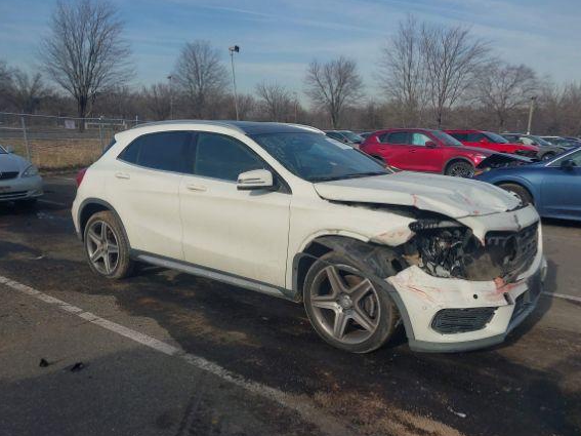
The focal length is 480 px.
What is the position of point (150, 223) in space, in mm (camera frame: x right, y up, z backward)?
(-1419, -52, -4811)

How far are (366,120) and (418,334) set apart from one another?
58164 mm

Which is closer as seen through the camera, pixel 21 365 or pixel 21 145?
pixel 21 365

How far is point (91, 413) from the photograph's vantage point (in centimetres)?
279

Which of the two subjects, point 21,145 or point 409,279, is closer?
point 409,279

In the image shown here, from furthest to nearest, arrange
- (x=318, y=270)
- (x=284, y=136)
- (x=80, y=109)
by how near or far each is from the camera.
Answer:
(x=80, y=109) → (x=284, y=136) → (x=318, y=270)

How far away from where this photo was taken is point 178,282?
17.3ft

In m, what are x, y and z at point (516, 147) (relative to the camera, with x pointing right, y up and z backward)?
(8.81, 2.75, -18.99)

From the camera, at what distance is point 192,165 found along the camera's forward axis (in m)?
4.59

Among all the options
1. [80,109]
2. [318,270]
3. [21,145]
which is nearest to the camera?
[318,270]

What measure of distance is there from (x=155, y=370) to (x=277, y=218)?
147 centimetres

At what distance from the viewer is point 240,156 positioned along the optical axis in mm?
4281

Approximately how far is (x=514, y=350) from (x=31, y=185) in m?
8.82

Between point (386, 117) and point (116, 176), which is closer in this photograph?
point (116, 176)

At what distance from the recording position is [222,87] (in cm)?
6617

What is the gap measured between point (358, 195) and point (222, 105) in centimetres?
5965

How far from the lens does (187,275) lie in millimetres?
5517

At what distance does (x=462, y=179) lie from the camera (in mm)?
4501

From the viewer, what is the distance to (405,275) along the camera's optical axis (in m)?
3.24

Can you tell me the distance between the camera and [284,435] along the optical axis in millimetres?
2635

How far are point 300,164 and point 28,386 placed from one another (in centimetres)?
263

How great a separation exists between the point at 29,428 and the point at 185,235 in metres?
2.19

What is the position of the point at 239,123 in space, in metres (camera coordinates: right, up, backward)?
(-0.50, 0.92, -4.70)
